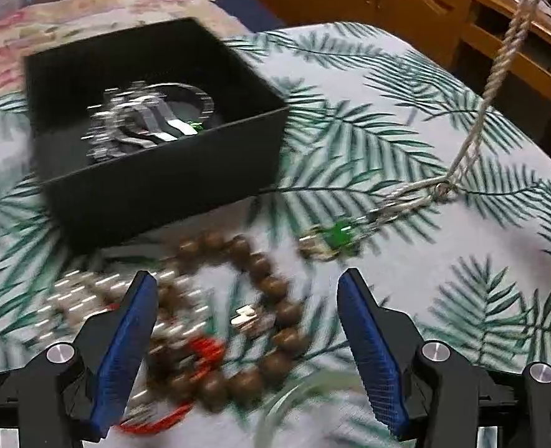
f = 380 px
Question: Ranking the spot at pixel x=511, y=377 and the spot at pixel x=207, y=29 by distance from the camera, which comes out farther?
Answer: The spot at pixel x=207, y=29.

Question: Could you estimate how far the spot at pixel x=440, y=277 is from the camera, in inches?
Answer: 8.1 inches.

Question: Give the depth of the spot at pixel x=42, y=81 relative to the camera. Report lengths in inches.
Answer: 8.1 inches.

